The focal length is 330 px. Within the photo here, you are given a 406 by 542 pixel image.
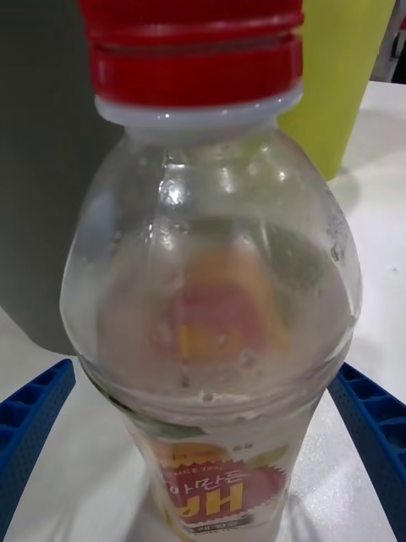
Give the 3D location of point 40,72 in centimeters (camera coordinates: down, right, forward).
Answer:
(-7.0, -5.6, 11.5)

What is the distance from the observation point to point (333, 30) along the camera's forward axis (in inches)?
11.31

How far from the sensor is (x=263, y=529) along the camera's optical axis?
5.58 inches

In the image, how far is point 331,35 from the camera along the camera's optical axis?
29.0 cm

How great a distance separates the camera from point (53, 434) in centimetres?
19.9

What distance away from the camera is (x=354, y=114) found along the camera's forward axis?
0.37 m

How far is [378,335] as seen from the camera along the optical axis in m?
0.24

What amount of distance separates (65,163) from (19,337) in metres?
0.17

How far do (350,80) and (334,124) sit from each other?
42 millimetres

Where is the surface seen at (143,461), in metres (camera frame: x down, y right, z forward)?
(0.106, -0.033, 0.185)

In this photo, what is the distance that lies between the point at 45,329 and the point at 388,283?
0.27 m

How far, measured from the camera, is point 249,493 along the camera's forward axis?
0.331ft

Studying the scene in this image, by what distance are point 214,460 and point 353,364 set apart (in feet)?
0.57

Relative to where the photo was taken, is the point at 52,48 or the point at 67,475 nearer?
the point at 52,48

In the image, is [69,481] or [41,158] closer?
[41,158]

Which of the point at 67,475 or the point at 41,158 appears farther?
the point at 67,475

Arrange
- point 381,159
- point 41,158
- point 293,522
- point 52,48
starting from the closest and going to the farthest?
point 52,48 < point 41,158 < point 293,522 < point 381,159

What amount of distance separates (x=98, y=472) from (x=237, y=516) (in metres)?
0.10

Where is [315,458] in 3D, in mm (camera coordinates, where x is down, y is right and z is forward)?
(102, 62, 181)

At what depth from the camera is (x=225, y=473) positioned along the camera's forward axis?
8.7 cm

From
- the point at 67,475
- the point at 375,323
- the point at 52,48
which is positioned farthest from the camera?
the point at 375,323

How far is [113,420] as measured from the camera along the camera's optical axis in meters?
0.20
